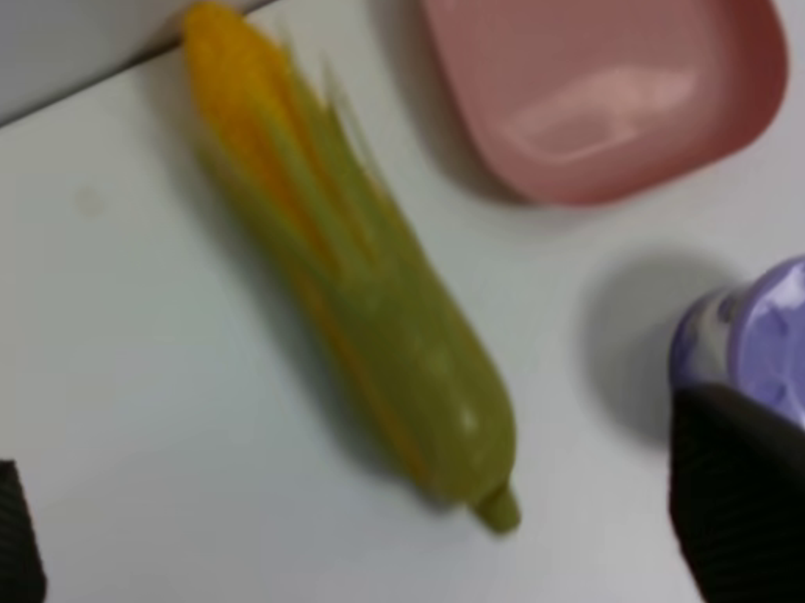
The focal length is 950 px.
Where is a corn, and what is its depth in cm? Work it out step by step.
Location: (394, 380)
Edges: (204, 4), (497, 530)
Size in pixels = √((497 − 204)² + (530 − 4)²) = 602 px
Physical size ≈ 20.5 cm
Distance = focal length × physical size ÷ size in pixels = 950 × 20.5 ÷ 602 = 32.4 cm
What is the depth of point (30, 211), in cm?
30.7
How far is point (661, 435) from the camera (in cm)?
35.1
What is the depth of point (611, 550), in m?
0.33
